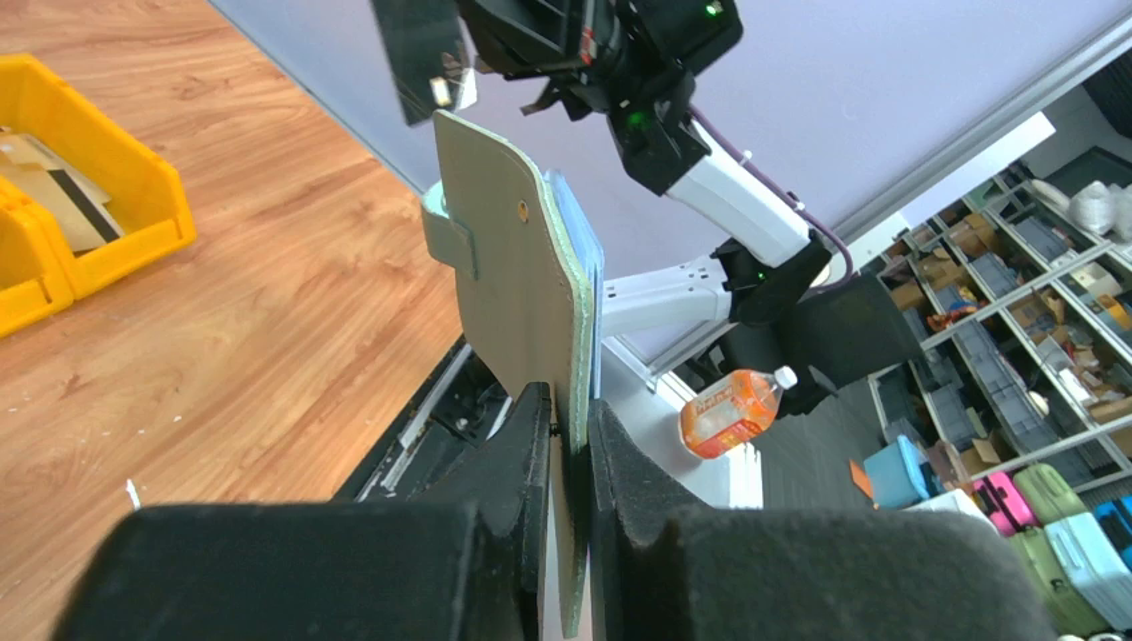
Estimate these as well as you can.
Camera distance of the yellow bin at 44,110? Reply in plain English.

From the viewpoint of this photo, the yellow bin at 44,110 is 481 mm away.

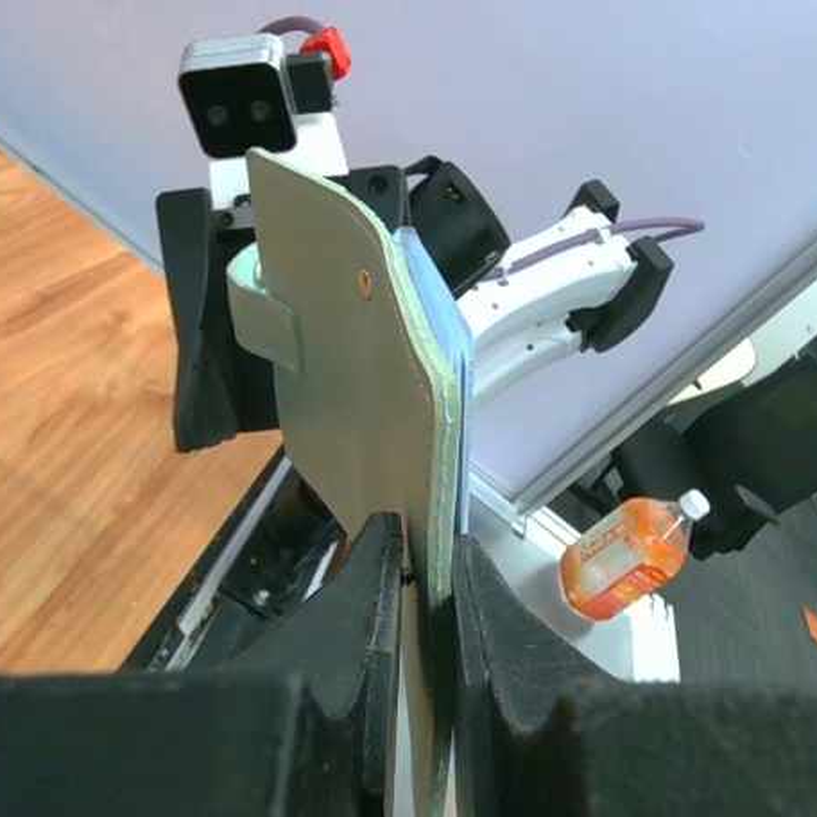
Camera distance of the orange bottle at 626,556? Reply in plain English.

From the viewpoint of this photo, the orange bottle at 626,556 is 899 mm away.

